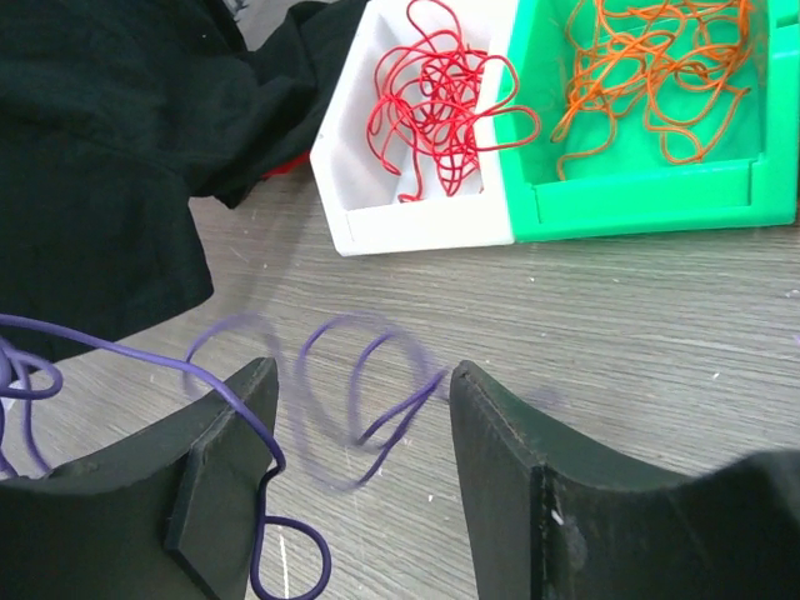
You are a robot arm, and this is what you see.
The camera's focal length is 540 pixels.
### How far must the end effector move forward until its tips are level with the white bin at column 416, row 225? Roughly is fine.
160mm.

### In which lateral direction, left or right, does the green bin at column 635, row 200 sit relative to the gripper?
Right.

### What distance along the pointing axis separates the jaws from the green bin at column 635, row 200? Roughly is fine.
115mm.

### side-to-side offset of the white bin at column 416, row 225 from fingertips
Roughly is fine.
Right: 31mm.

